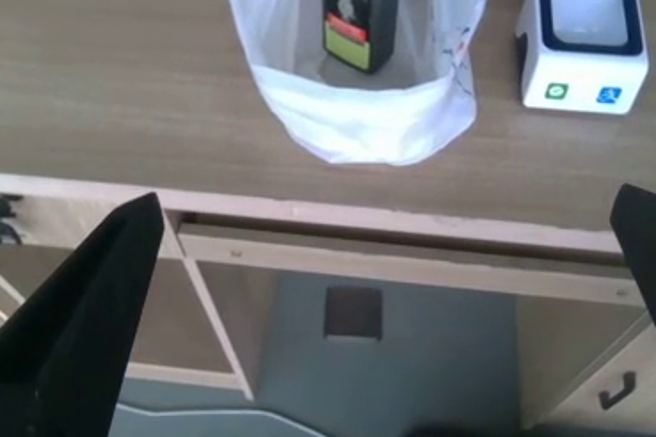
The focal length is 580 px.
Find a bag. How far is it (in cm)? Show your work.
Location: (384, 118)
Edge pixels: (239, 34), (473, 34)
Apparent size = 473 - 239 = 234 px
Actual size ≈ 17.8 cm
Depth = focal length · actual size / apparent size = 580 · 17.8 / 234 = 44.1 cm
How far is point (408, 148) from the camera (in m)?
0.438
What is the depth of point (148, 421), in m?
1.074
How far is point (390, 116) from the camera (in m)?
0.407
